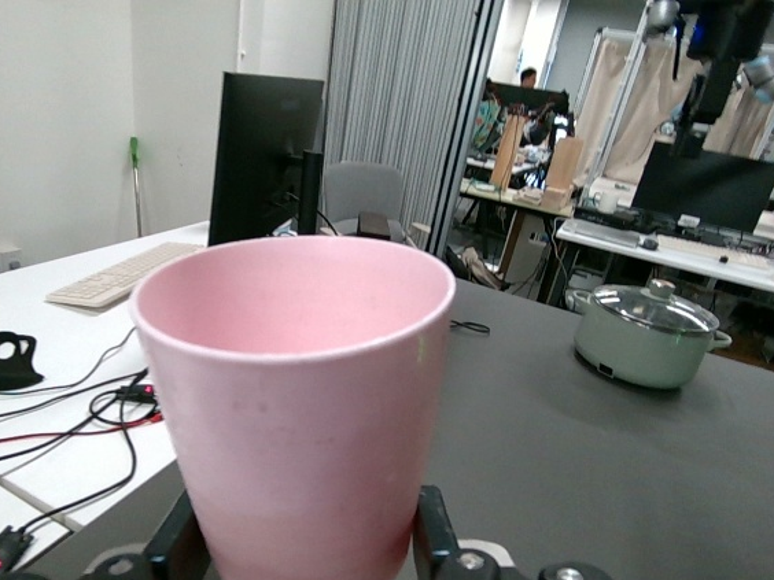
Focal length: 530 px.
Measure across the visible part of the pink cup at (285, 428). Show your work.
Actual size ≈ 5.3 cm
Endpoints: (169, 428), (432, 428)
Apparent size = 432 - 169 = 263 px
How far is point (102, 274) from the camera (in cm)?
115.2
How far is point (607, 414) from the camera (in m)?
0.948
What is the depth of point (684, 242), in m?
2.397
